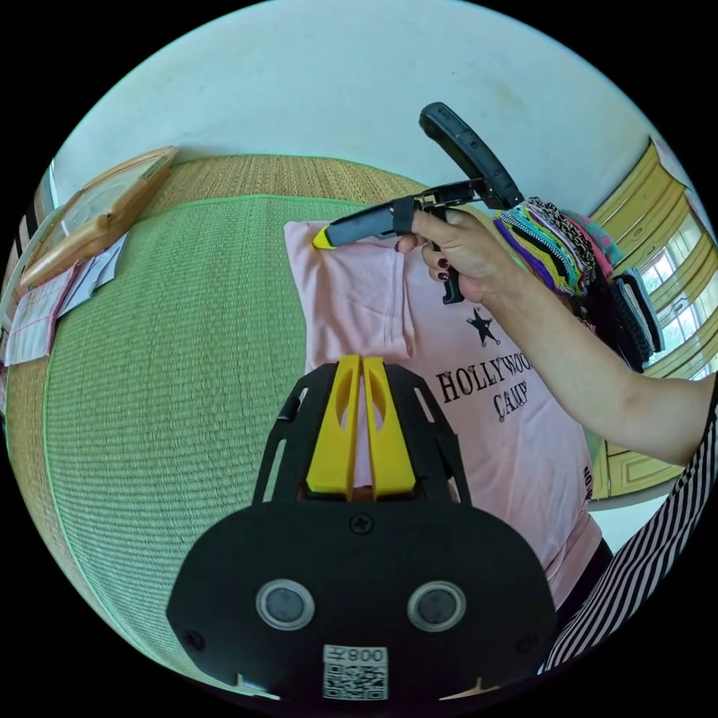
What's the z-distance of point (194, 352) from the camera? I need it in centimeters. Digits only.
17.5
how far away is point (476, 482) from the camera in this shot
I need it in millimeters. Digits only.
220
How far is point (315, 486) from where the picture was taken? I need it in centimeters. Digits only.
6.1
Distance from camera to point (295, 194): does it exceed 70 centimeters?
no
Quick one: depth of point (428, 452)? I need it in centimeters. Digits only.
7.0
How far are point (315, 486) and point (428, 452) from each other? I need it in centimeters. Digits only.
4.1
